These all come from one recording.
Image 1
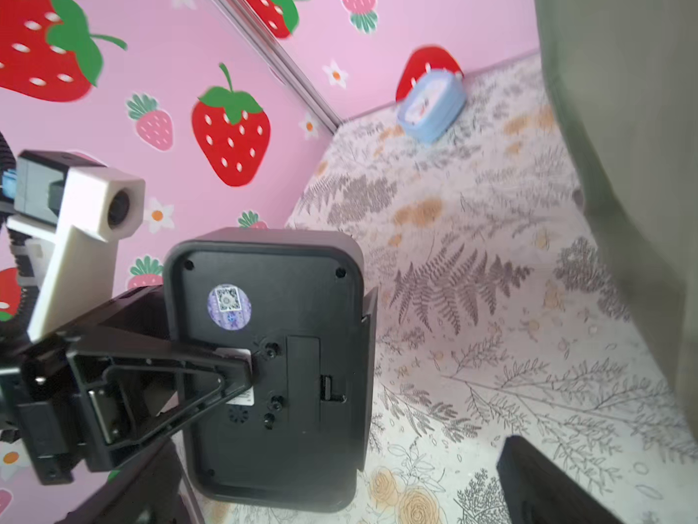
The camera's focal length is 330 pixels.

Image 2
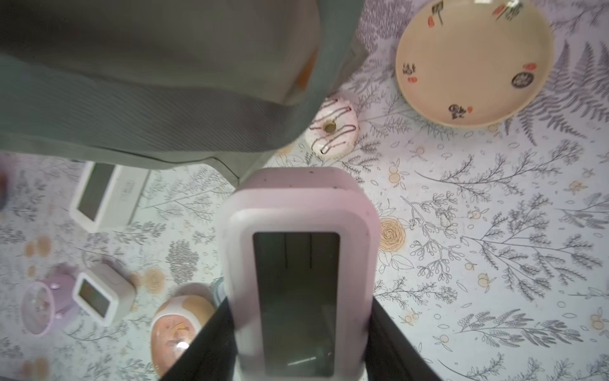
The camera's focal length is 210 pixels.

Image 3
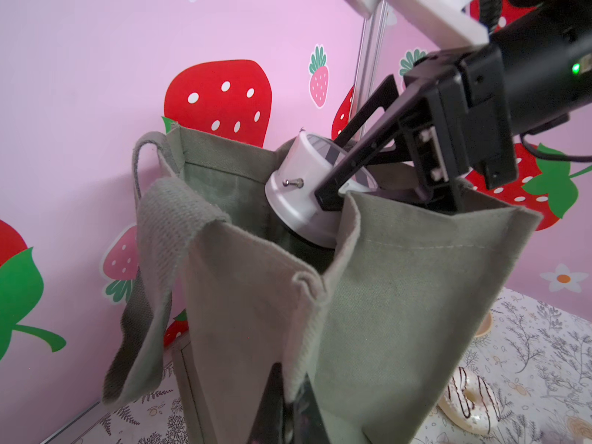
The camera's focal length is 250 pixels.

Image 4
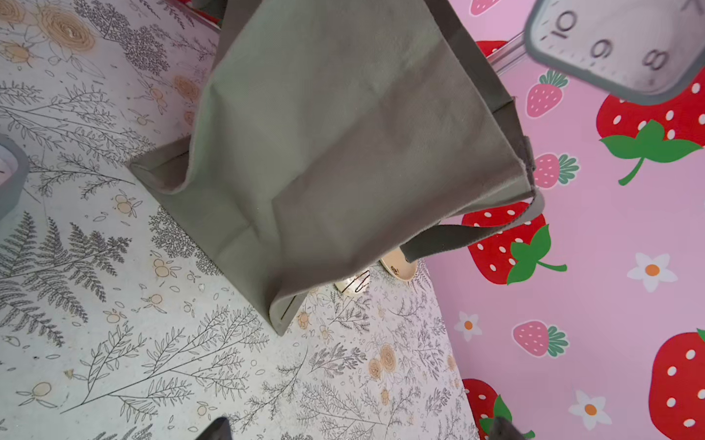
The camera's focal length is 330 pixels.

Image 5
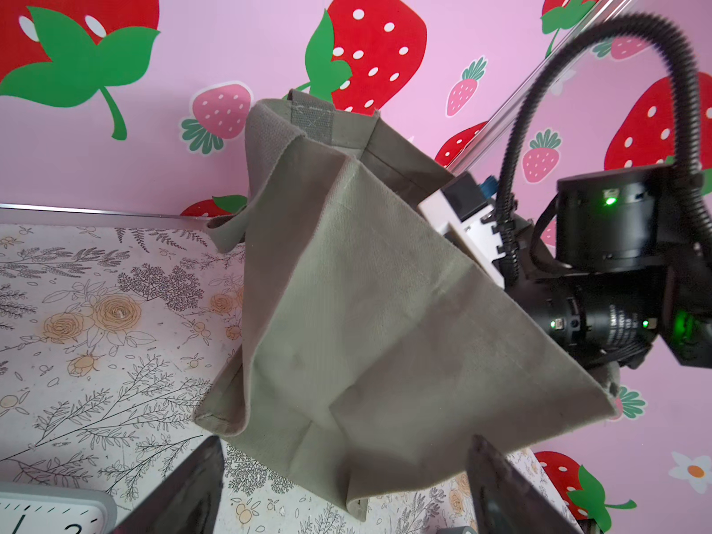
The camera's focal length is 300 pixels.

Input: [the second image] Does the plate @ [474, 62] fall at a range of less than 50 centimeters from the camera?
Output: yes
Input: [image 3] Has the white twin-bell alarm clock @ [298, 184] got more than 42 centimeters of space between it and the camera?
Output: no
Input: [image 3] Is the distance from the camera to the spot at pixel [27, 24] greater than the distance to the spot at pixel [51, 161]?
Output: no
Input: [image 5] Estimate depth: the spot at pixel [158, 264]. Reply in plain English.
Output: Approximately 35.4 centimeters.
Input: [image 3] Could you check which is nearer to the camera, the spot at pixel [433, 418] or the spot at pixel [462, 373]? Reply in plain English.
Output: The closer one is the spot at pixel [433, 418].
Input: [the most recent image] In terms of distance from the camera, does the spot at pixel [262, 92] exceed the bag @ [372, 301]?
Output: yes
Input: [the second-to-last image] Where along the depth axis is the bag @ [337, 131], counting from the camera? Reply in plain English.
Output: It's roughly 26.4 centimeters from the lens.
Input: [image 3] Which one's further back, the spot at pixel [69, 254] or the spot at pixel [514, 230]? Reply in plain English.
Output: The spot at pixel [69, 254] is the farther one.
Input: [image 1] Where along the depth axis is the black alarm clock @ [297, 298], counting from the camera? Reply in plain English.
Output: About 13.8 centimeters.
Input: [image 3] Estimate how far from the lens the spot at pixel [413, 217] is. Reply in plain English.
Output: The spot at pixel [413, 217] sits about 11.7 centimeters away.
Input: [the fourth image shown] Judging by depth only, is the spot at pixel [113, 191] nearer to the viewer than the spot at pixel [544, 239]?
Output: yes
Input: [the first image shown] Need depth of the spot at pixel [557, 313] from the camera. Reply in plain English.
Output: 28.0 centimeters, roughly.
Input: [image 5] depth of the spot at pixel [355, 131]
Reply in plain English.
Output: 25.7 centimeters from the camera.
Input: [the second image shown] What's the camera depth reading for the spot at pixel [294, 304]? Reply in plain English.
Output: 7.7 centimeters, roughly.
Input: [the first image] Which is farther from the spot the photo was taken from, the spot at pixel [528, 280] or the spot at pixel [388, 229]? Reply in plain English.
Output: The spot at pixel [388, 229], by depth.
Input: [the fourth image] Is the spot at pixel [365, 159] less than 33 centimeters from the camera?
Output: yes
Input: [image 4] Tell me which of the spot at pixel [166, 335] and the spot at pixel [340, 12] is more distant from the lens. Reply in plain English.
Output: The spot at pixel [166, 335] sits farther back.
